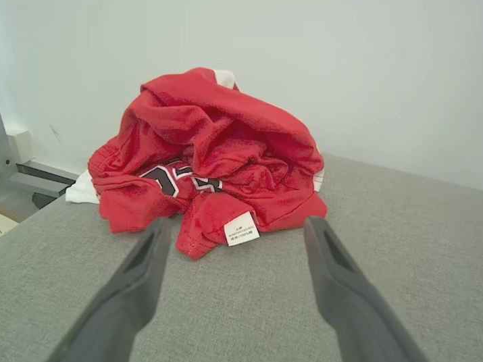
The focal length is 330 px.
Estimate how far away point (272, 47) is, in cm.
59.6
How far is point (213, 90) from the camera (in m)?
0.274
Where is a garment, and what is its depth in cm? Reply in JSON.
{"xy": [210, 156], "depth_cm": 28.7}
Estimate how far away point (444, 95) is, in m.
0.546
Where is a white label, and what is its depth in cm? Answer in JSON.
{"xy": [240, 229], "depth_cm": 27.0}
